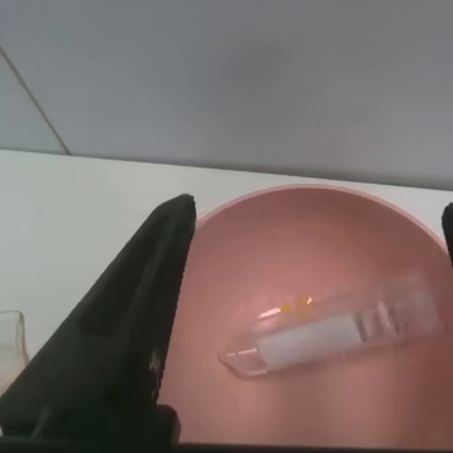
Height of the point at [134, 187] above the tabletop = 0.000m.
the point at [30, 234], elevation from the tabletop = 0.000m.
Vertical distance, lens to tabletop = 0.241m.
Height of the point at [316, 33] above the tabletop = 0.116m.
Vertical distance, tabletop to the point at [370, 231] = 0.057m.
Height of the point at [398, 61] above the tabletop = 0.101m.
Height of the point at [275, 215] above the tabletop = 0.059m.
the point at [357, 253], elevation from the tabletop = 0.043m.
